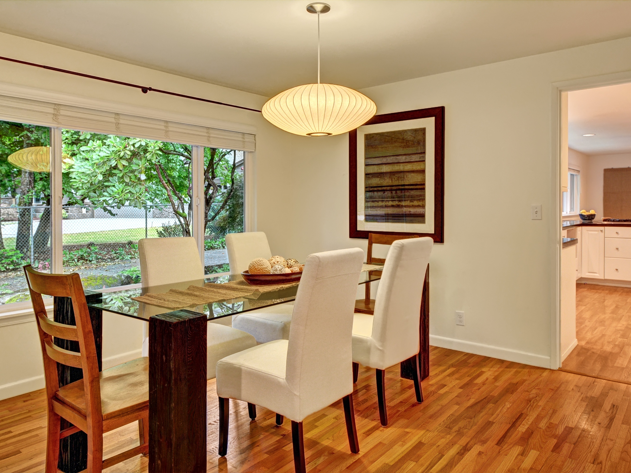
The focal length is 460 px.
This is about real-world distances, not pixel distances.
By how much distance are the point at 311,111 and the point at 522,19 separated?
53.4 inches

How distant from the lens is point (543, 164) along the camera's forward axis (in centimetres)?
330

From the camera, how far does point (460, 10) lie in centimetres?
251

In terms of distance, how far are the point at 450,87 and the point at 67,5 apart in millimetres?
2728

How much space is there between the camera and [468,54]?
3.28 metres

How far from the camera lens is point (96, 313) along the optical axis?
81.8 inches

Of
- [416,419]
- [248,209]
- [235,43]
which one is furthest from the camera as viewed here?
[248,209]

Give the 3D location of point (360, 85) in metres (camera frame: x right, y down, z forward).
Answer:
(0.40, -1.35, 4.07)

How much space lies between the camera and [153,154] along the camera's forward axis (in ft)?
12.1

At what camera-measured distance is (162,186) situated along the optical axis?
12.4 ft

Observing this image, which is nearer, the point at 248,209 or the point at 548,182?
the point at 548,182

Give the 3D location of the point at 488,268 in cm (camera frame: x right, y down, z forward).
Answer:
(136, 25, 358)

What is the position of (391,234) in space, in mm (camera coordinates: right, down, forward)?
(679, -22, 4071)

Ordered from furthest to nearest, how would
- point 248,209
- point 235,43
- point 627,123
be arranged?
point 627,123 > point 248,209 > point 235,43

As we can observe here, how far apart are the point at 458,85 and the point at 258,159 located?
6.32 ft

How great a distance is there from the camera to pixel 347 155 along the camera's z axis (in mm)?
4350

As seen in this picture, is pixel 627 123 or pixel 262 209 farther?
pixel 627 123

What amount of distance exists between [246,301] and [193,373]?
0.52m

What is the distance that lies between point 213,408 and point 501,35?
290 cm

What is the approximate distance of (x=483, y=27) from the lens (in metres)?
2.76

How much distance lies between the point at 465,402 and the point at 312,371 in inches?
52.7

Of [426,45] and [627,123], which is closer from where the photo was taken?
[426,45]

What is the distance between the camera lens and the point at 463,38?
2.95 metres
